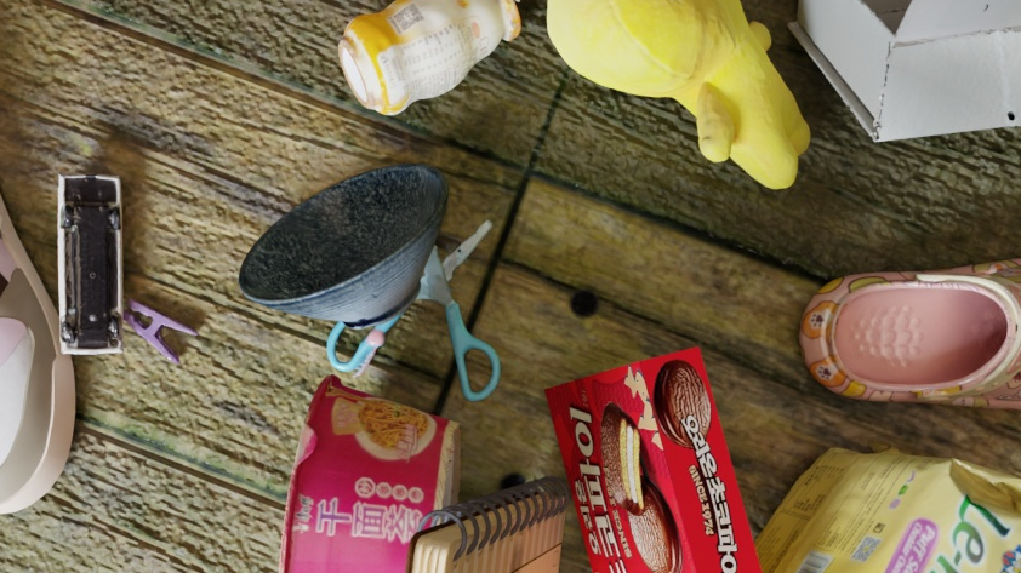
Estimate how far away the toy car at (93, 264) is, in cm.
70.1
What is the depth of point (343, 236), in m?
0.64
